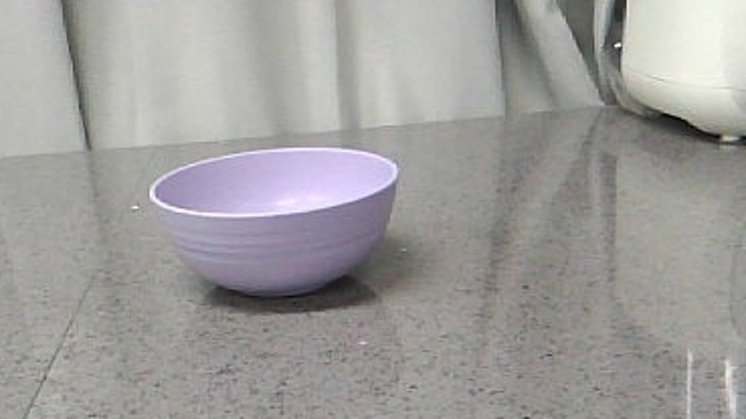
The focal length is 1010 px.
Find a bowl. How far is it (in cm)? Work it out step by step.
Location: (267, 221)
Opposite edges: (164, 221), (387, 221)
Span in the image = 387 - 164 = 223 px
Actual span ≈ 11.2 cm
Depth = focal length * actual span / span in the image = 1010 * 11.2 / 223 = 50.7 cm
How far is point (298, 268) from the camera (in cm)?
49.9
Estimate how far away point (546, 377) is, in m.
0.425
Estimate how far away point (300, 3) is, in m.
0.886
